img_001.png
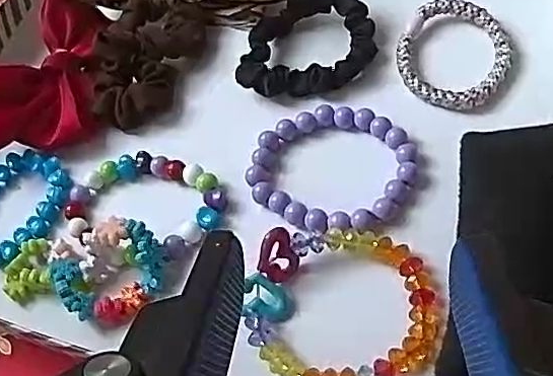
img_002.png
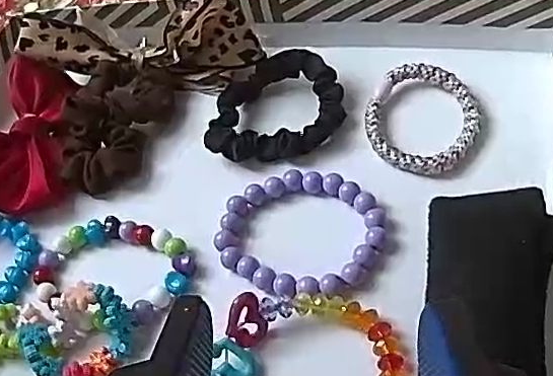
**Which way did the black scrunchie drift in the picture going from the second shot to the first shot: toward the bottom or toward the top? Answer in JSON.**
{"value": "toward the top"}

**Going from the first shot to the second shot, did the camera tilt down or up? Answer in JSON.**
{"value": "up"}

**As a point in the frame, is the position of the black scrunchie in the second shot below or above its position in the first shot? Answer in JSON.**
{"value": "below"}

